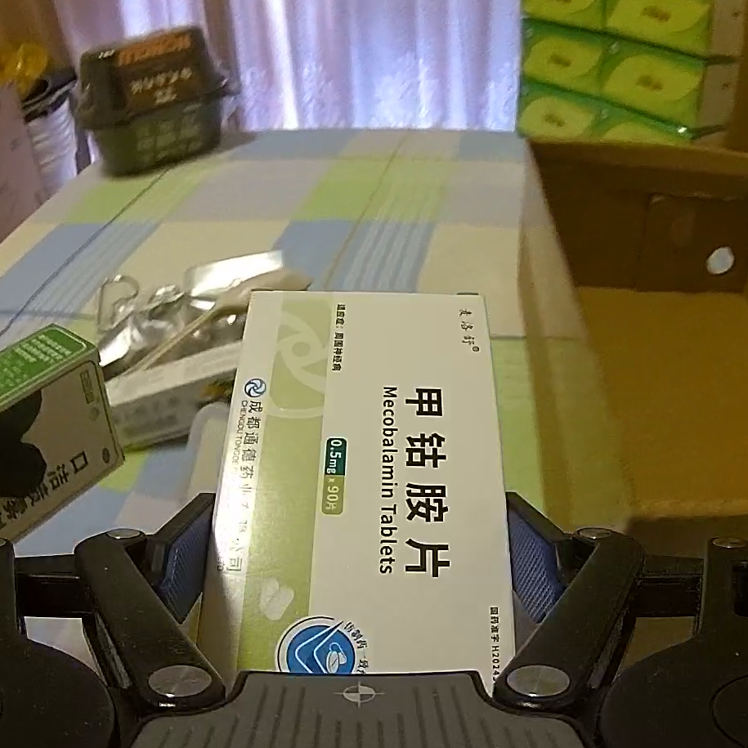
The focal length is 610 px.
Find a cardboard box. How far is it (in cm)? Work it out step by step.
Position in the image: (357, 543)
Edge pixels: (220, 483), (502, 492)
Span in pixels = sqrt((502 - 220)^2 + (492 - 483)^2) = 282 px
True span ≈ 6.1 cm
Depth = focal length * true span / span in pixels = 610 * 6.1 / 282 = 13.2 cm
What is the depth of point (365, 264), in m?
0.53
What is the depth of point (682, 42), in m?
0.50
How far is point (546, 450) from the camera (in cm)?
31.4
